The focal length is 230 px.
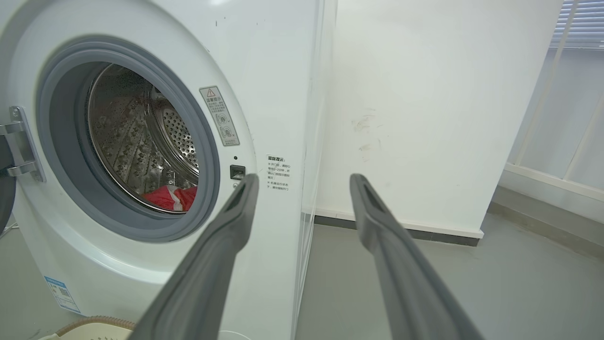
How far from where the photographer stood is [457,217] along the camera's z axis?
925 mm

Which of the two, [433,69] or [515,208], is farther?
[515,208]

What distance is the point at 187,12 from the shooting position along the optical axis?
10.24 inches

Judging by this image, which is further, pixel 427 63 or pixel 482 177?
pixel 482 177

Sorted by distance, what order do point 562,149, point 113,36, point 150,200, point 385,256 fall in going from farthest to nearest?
point 562,149, point 150,200, point 113,36, point 385,256

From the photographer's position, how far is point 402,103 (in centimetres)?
81.9

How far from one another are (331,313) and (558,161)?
140.6 cm

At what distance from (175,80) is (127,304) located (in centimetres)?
50.3

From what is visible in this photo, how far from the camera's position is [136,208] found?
49.7cm

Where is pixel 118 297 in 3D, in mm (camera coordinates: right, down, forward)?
(-398, 285, 490)

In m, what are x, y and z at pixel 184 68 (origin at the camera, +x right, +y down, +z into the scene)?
(-0.152, -0.129, 0.302)

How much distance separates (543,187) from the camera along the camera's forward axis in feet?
4.018

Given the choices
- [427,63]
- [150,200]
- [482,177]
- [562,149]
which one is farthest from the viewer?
[562,149]

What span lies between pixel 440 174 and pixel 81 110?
41.79 inches

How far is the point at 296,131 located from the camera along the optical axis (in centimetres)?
28.8

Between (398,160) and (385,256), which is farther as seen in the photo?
(398,160)

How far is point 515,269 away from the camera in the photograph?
0.828 meters

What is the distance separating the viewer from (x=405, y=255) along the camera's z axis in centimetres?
7.1

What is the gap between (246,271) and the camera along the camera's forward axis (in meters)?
0.391

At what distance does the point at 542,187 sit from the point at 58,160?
6.416ft

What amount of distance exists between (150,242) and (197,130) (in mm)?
263

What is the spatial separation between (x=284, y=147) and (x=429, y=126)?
0.725m

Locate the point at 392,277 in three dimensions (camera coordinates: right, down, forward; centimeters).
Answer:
(2.7, 3.3, 6.9)
